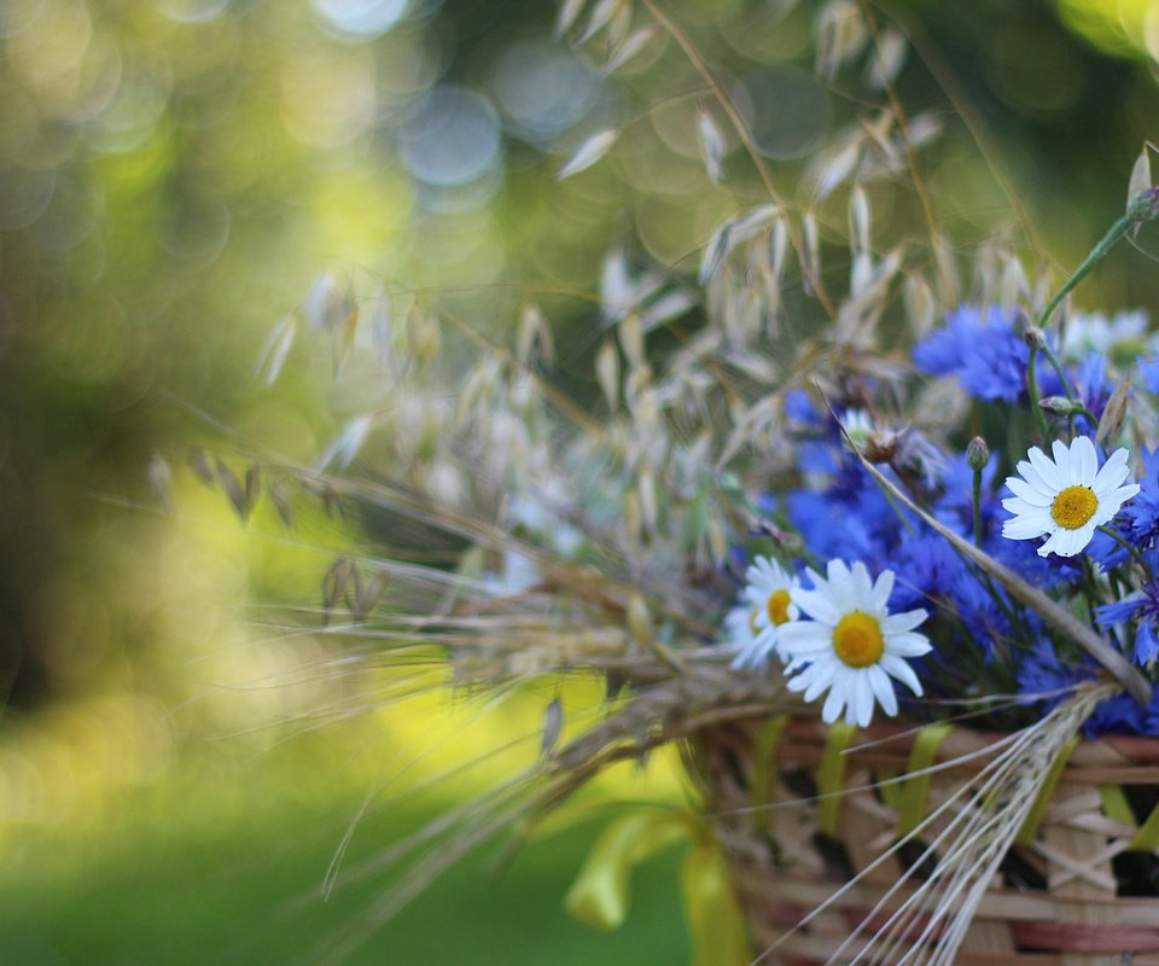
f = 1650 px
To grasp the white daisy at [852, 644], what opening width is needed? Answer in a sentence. That'd be about 0.041 m.
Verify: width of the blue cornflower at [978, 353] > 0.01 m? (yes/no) Yes.
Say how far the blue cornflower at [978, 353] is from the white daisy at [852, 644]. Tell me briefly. Around 0.097 m.
